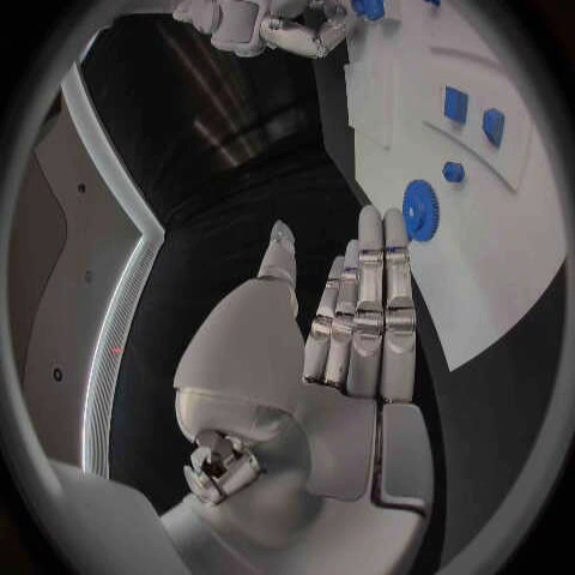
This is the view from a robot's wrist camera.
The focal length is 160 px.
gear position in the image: (x=419, y=210)
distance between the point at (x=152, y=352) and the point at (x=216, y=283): 73.6 centimeters
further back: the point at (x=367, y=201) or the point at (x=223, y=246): The point at (x=223, y=246)
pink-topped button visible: No
